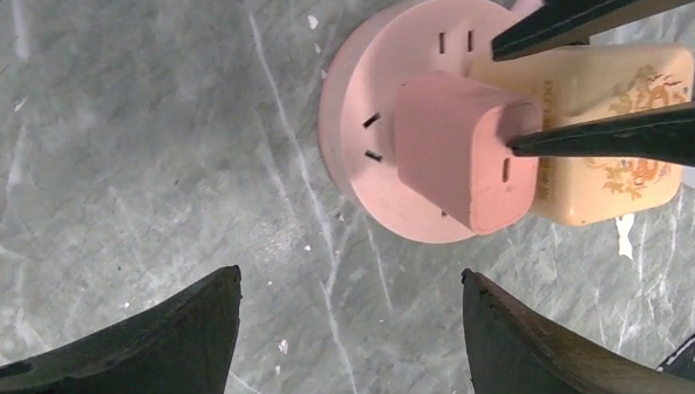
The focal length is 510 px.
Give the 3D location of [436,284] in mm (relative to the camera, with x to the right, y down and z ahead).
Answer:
(47, 45, 260)

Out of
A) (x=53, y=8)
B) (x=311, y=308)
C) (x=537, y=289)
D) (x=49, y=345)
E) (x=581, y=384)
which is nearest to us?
(x=581, y=384)

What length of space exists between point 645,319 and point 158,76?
0.328 m

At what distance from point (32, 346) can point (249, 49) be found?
0.144m

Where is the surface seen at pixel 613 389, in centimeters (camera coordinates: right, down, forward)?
(3.5, 2.5, 6.3)

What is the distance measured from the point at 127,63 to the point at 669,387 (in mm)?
189

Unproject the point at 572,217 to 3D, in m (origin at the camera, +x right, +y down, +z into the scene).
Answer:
(0.073, 0.007, 0.161)

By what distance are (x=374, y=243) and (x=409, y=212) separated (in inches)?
1.50

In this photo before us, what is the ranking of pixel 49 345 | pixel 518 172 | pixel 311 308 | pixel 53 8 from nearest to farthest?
pixel 518 172 → pixel 53 8 → pixel 49 345 → pixel 311 308

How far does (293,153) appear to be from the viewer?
21.6 cm

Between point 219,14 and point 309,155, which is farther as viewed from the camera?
point 309,155

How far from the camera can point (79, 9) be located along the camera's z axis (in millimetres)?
179

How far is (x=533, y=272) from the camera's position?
0.922 ft

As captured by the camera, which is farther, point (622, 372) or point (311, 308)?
point (311, 308)

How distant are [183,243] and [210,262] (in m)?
0.014

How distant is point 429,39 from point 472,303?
10.8 centimetres

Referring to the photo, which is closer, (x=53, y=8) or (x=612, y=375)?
(x=612, y=375)

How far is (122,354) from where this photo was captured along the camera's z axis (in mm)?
84

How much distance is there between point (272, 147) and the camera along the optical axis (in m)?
0.213

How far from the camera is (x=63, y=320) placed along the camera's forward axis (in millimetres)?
202

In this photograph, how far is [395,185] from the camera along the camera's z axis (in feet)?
0.667

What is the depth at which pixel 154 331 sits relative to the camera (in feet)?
0.311

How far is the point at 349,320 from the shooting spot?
0.247m
